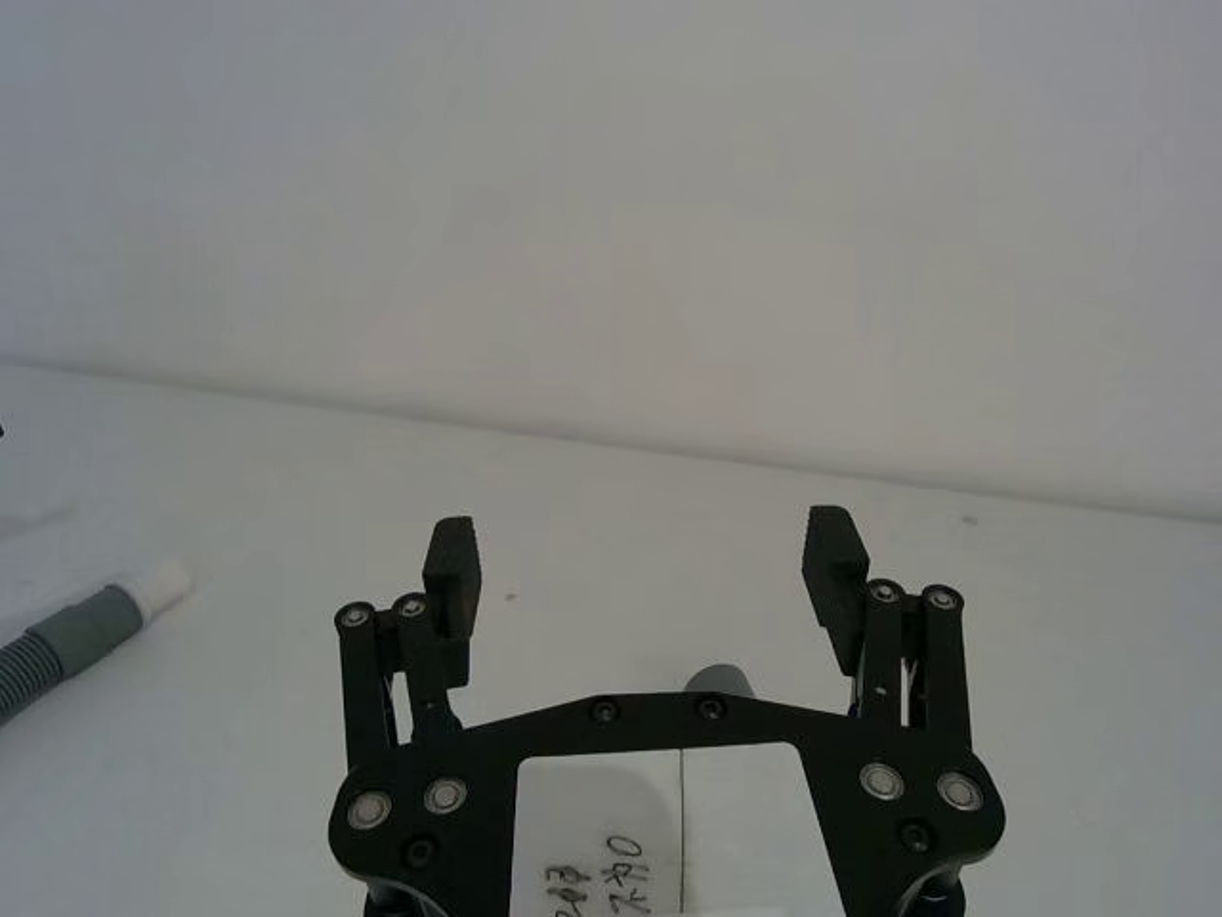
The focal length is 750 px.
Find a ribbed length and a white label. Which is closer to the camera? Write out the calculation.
Ribbed length: at (23, 667), depth ≈ 29.4 cm
White label: at (594, 824), depth ≈ 10.6 cm
Comparison: 10.6 < 29.4
Closer: white label
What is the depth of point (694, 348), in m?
0.46
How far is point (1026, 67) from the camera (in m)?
0.35
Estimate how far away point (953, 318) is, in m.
0.42
